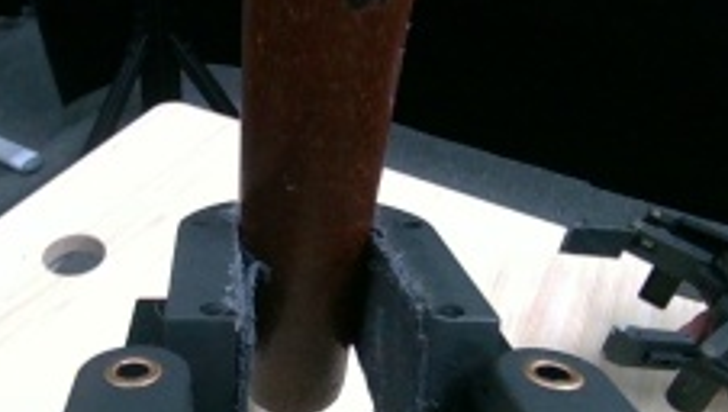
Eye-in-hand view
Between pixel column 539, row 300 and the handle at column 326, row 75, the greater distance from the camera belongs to pixel column 539, row 300.
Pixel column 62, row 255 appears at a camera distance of 21.7 inches.
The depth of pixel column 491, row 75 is 65.6 inches.
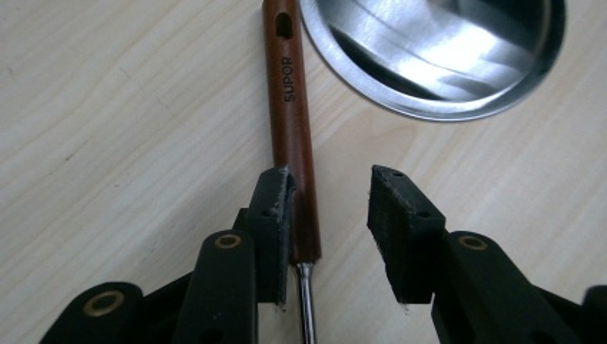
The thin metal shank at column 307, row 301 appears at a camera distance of 5.3 inches.
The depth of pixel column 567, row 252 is 5.9 inches.
